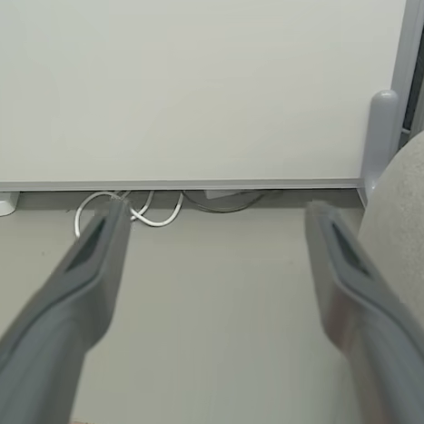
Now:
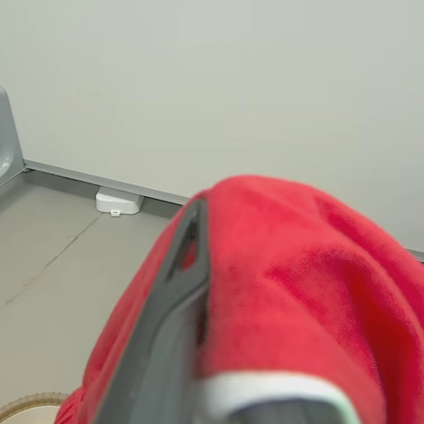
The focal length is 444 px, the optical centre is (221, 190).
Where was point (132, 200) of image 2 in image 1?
[4, 199]
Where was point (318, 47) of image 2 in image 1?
out of view
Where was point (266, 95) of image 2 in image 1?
[105, 53]
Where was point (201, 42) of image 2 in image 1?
[20, 8]
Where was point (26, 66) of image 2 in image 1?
out of view
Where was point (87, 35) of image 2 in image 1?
out of view
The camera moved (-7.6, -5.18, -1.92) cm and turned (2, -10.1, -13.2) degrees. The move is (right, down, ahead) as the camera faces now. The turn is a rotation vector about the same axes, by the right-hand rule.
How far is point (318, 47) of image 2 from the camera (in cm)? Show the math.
Same point in image 1: out of view, so can't triangulate
Estimated depth ~ 62.7 cm
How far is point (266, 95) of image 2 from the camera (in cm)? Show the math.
Same point in image 1: (105, 53)
Lens distortion: small
Corrected for the turn = (105, 53) rotated by (-2, 10.1, 13.2) degrees = (217, 59)
Shift in x = 217 - 266 = -49 px
Pixels from centre = 217 - 221 = -4 px
Depth = (focal length * move right - pixels from centre * move ahead) / shift = (444 * (-7.6) - (-4) * (-1.92)) / (-49) = (-3374.4 - 7.68) / (-49) = -3382.08 / (-49) = 69.0 cm
